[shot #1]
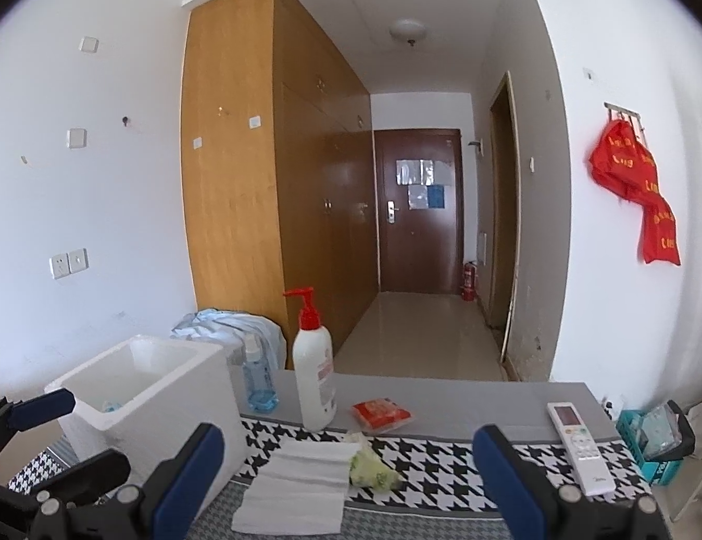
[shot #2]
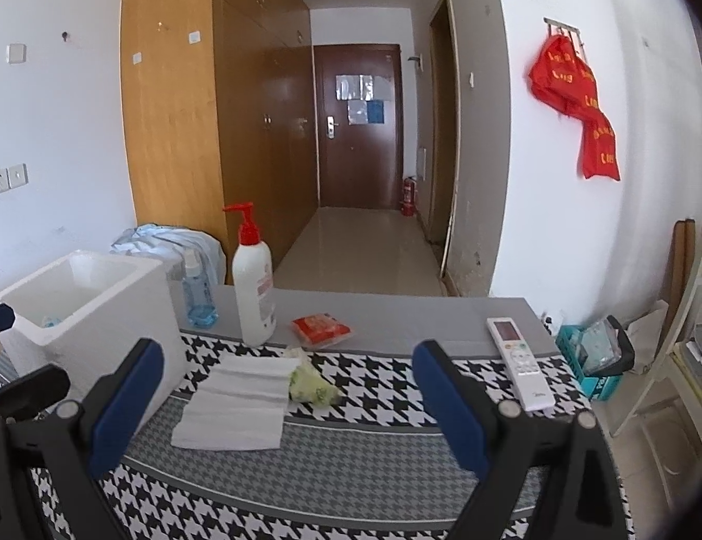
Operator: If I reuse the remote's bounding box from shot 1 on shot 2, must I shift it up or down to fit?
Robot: up
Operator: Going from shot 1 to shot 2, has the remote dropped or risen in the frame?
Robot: risen
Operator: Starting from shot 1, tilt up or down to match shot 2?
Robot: down
